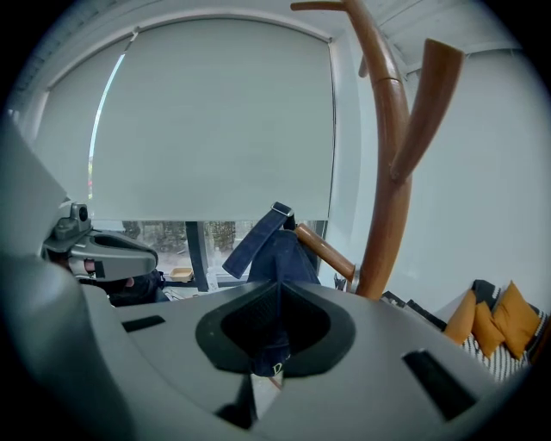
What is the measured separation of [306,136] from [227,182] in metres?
0.555

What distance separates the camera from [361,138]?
2.011 feet

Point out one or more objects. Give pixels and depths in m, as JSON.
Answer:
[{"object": "brown wooden coat stand", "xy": [388, 198], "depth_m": 0.090}]

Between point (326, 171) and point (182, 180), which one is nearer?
point (182, 180)

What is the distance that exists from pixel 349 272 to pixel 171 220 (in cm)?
81.7

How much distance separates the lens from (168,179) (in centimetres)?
56.1

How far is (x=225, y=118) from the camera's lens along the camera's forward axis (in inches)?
22.73

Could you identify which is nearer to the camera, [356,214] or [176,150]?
[176,150]

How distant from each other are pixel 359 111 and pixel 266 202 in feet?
2.670

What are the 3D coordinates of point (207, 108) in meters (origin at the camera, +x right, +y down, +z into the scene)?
(-0.377, -0.600, 0.535)

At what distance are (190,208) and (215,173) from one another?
23.0 centimetres

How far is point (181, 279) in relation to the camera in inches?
29.73

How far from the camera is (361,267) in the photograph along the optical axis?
0.427ft

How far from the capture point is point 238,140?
62.7 centimetres

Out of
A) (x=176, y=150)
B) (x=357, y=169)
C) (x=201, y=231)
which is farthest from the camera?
(x=201, y=231)

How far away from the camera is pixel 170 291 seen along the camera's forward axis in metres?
0.687

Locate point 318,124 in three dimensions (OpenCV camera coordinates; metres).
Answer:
(0.282, -0.624, 0.738)

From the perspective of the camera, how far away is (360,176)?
65.6cm
